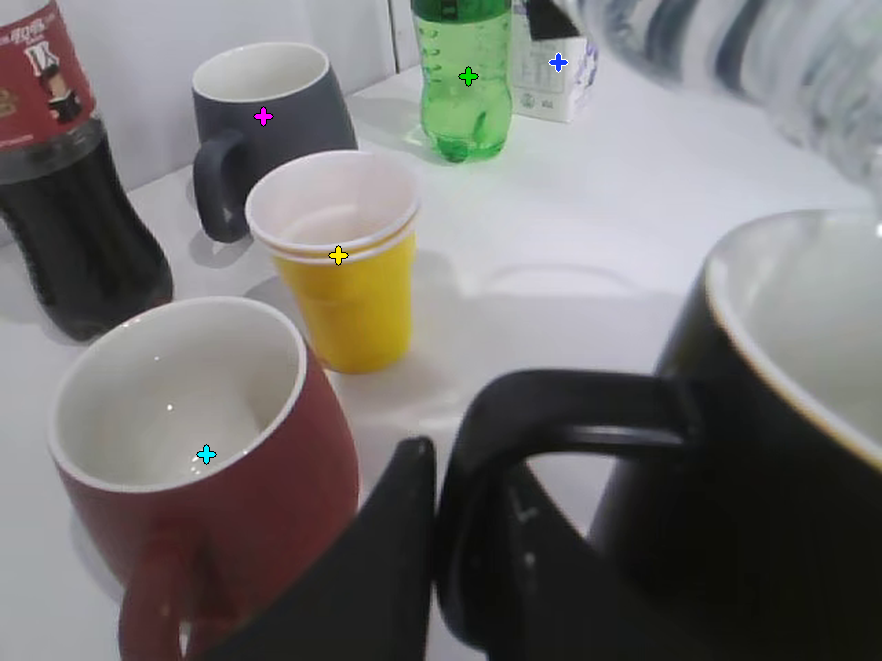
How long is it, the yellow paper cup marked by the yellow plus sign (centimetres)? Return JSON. {"result_cm": 10.0}
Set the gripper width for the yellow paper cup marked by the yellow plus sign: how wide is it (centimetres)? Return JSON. {"result_cm": 5.7}
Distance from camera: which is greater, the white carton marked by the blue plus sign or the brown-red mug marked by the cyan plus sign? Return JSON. {"result": "white carton"}
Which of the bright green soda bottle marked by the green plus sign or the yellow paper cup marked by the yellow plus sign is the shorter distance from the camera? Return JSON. {"result": "yellow paper cup"}
